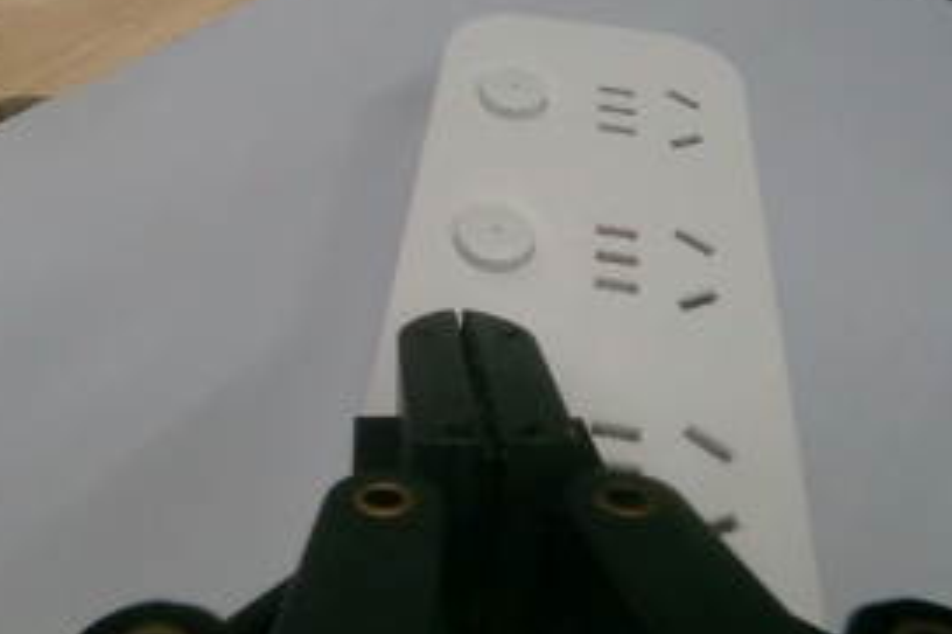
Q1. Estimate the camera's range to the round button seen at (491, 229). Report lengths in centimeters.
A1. 13.6 cm.

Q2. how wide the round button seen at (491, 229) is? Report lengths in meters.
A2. 0.014 m.

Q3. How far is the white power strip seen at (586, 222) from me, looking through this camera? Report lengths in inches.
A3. 5.5 in.

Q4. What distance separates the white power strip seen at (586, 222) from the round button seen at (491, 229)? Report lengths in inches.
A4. 0.7 in.

